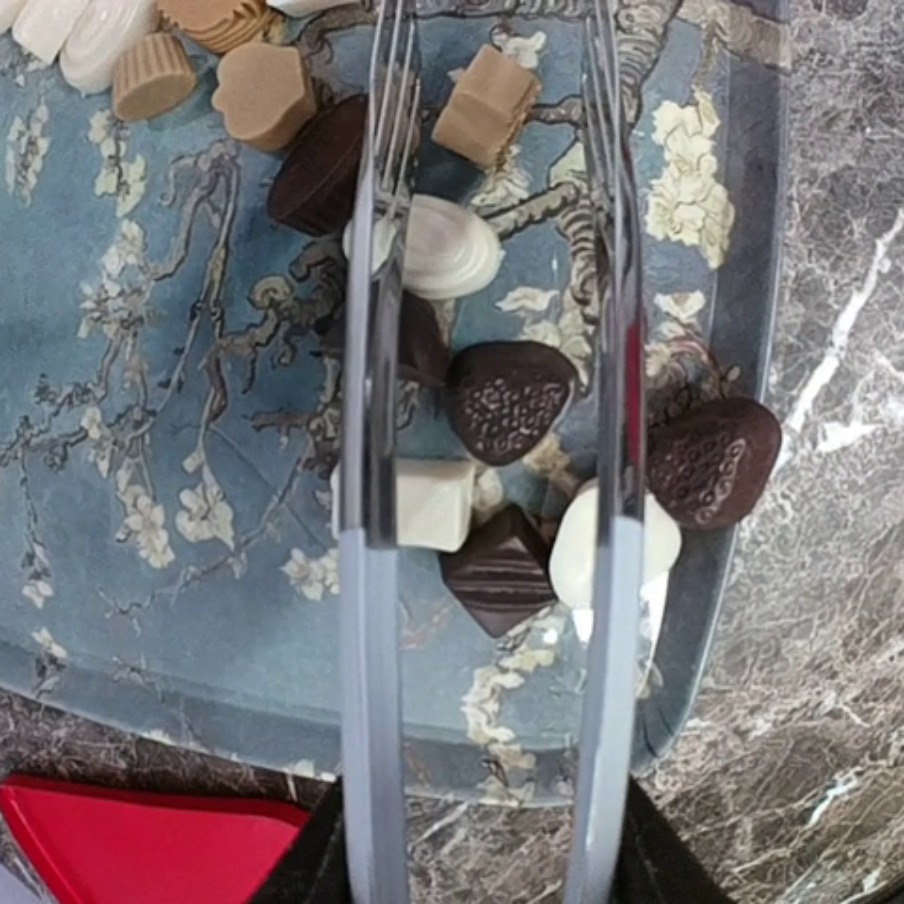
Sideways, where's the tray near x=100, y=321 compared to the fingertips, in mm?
left 113
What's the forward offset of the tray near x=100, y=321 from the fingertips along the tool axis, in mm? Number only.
107
